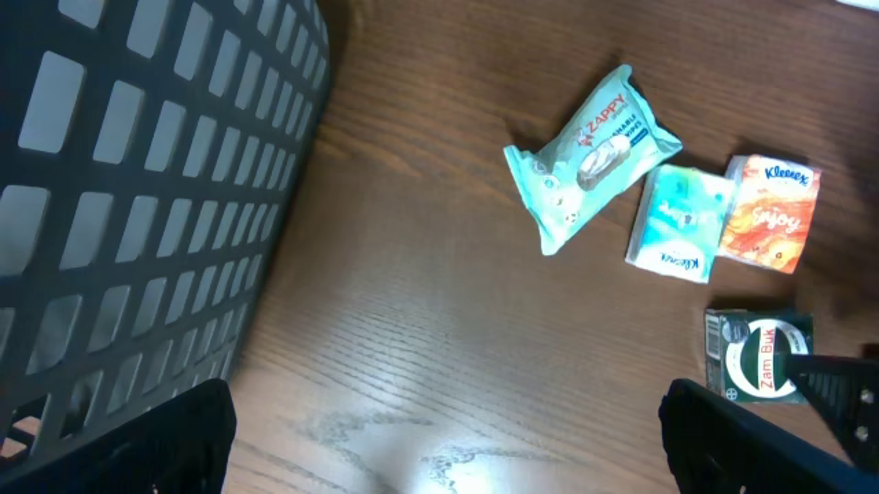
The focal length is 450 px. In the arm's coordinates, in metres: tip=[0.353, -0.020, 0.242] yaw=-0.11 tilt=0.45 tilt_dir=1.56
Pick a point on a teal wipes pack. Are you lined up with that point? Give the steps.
Teal wipes pack: at (611, 144)
Going straight down, the gripper lands at: (457, 288)
Error right in the image ≈ 0.102 m
Error up in the image ≈ 0.102 m
Image right, in the arm's axes = (cos(yaw), sin(yaw)) = (cos(-0.11), sin(-0.11)) = (0.994, -0.110)
Image up, in the arm's axes = (-sin(yaw), cos(yaw)) = (0.110, 0.994)
Move = error right * image right + error up * image up = 0.102 * (0.994, -0.110) + 0.102 * (0.110, 0.994) = (0.113, 0.090) m
Goal = tip + move = (0.353, -0.020) + (0.113, 0.090) = (0.466, 0.070) m
Distance to move = sqrt(0.113^2 + 0.090^2) = 0.144 m
Lined up (within 0.02 m)? 0.144 >= 0.02, so no
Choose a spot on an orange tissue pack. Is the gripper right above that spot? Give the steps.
Orange tissue pack: at (773, 210)
Going straight down, the gripper lands at: (457, 288)
Error right in the image ≈ 0.214 m
Error up in the image ≈ 0.059 m
Image right, in the arm's axes = (cos(yaw), sin(yaw)) = (cos(-0.11), sin(-0.11)) = (0.994, -0.110)
Image up, in the arm's axes = (-sin(yaw), cos(yaw)) = (0.110, 0.994)
Move = error right * image right + error up * image up = 0.214 * (0.994, -0.110) + 0.059 * (0.110, 0.994) = (0.219, 0.035) m
Goal = tip + move = (0.353, -0.020) + (0.219, 0.035) = (0.572, 0.015) m
Distance to move = sqrt(0.219^2 + 0.035^2) = 0.222 m
Lined up (within 0.02 m)? 0.222 >= 0.02, so no
